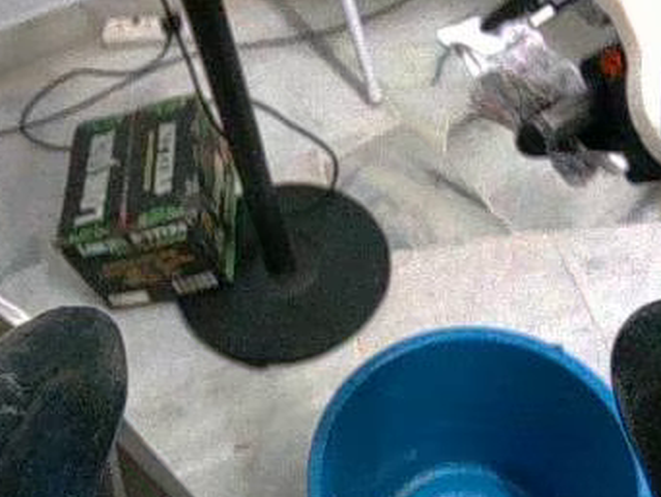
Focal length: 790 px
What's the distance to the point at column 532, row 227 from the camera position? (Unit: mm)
~1010 mm.

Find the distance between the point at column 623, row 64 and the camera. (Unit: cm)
~32.4 cm.

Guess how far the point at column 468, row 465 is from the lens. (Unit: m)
~0.821 m.

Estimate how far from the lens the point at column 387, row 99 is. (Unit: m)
~1.159 m.

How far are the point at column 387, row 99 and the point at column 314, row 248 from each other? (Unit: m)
~0.287 m.

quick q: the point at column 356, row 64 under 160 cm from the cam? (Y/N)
Y.

